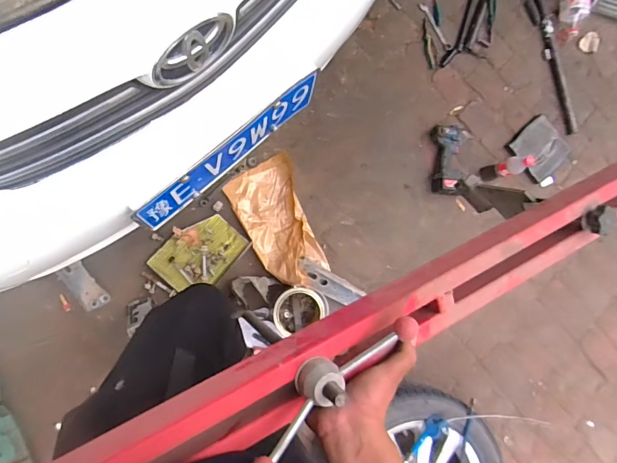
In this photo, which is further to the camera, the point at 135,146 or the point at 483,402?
the point at 483,402

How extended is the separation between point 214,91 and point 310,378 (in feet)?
3.681

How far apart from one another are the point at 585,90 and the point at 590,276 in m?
0.736

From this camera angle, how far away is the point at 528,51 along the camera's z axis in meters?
1.365

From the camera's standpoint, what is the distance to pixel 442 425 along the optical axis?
4.206 ft

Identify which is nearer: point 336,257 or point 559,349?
point 336,257

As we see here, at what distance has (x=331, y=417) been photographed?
0.448 meters

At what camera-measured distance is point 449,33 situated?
1.351 meters

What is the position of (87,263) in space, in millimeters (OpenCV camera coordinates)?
(-664, 97, 1251)

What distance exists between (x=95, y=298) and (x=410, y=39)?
4.185 ft

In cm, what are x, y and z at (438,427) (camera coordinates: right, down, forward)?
(39.2, 59.1, 127.9)

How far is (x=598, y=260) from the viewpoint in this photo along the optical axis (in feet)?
5.372

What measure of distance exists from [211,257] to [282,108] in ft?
2.075

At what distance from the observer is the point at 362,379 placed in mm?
462

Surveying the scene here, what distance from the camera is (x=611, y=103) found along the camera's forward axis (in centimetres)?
132.1

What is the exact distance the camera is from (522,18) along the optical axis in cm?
136.0

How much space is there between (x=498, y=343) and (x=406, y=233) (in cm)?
49.2

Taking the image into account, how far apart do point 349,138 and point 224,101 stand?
1.398ft

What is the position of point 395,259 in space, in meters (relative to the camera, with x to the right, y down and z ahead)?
(0.295, 0.096, 1.446)

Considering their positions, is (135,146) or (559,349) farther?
(559,349)

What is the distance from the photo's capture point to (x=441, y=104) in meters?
1.386
